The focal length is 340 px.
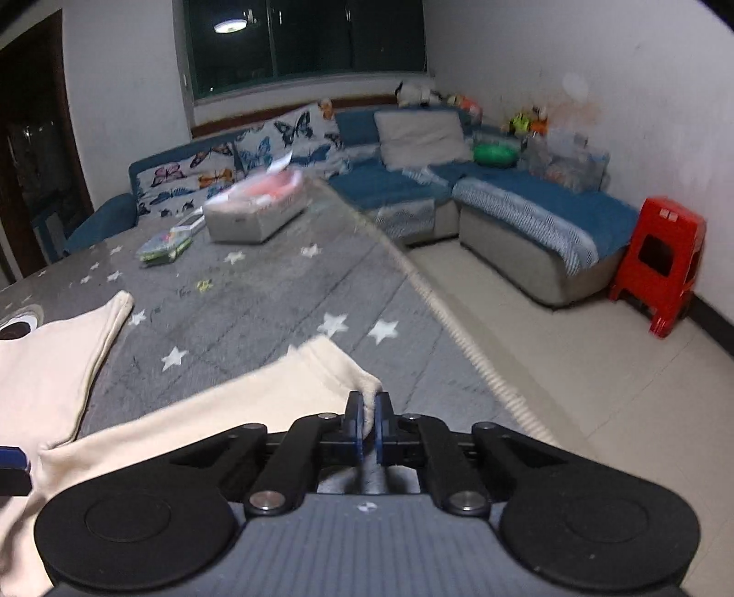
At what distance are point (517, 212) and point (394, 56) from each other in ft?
7.280

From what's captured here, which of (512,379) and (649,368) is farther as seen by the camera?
(649,368)

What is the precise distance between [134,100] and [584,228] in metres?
2.482

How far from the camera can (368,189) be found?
1.585 metres

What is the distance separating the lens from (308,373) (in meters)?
0.189

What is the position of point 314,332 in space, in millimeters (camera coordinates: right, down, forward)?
(-37, 11, 240)

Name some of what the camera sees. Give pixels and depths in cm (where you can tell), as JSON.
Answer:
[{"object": "blue sofa", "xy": [527, 202], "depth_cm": 128.3}, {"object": "sleeve", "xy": [257, 404], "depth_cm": 17.4}, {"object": "red stool", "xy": [658, 261]}]

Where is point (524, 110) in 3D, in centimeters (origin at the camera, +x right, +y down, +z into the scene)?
(100.7, -131.6, 171.1)

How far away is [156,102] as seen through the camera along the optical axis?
4.856 ft

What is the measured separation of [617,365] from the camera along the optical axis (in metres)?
0.977

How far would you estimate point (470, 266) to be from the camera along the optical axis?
1548 mm

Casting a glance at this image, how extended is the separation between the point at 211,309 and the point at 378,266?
154 mm

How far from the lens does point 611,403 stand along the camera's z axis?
860 mm

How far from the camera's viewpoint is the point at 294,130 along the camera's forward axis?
5.652ft

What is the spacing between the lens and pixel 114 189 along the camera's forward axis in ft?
5.379

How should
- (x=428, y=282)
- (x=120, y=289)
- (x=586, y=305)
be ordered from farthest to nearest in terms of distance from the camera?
(x=586, y=305) > (x=120, y=289) > (x=428, y=282)

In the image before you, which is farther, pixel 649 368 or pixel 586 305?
pixel 586 305

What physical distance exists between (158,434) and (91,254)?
51.1 centimetres
